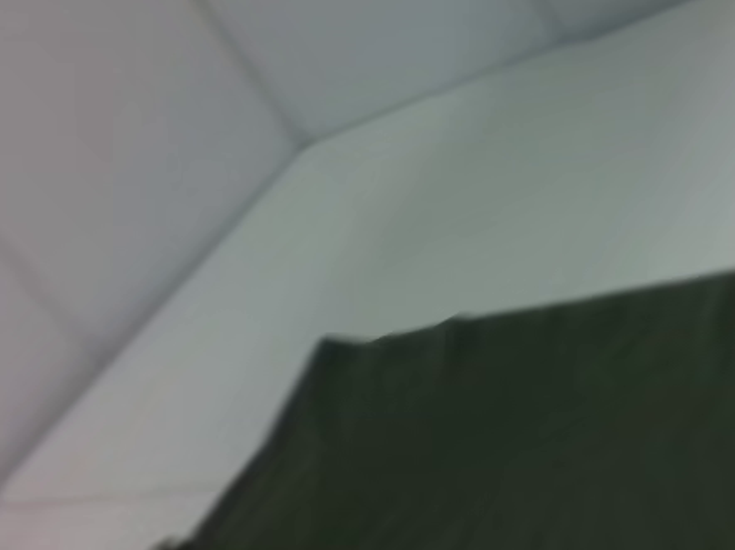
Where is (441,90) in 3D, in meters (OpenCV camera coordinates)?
(0.081, -0.203, 1.100)

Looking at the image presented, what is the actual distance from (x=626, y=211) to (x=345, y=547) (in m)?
0.282

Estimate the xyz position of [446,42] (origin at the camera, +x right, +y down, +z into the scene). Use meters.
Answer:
(0.083, -0.245, 1.053)

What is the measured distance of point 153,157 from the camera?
110.2cm

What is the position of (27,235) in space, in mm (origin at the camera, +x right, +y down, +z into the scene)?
(-323, -39, 996)

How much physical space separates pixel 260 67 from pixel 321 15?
122 mm

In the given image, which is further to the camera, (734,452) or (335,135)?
(335,135)

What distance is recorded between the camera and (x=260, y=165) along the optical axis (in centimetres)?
119.6

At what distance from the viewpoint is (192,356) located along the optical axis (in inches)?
35.21

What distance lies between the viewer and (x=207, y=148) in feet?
3.770

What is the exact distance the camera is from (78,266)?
3.368ft

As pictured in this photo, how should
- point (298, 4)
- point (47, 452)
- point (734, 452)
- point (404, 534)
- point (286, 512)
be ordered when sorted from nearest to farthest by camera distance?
point (734, 452), point (404, 534), point (286, 512), point (47, 452), point (298, 4)

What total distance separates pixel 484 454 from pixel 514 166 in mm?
353

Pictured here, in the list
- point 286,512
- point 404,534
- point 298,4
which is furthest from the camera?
point 298,4

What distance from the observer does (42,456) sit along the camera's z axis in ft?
3.041

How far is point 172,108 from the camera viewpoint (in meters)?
1.125

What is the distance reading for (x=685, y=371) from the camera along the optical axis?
478 millimetres

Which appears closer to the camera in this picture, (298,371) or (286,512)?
(286,512)

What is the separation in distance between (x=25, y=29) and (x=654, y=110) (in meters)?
0.627

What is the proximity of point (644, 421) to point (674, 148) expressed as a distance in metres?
0.277

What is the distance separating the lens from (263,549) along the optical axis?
57.2 centimetres

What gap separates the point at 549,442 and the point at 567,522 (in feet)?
0.196

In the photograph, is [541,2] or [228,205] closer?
[541,2]
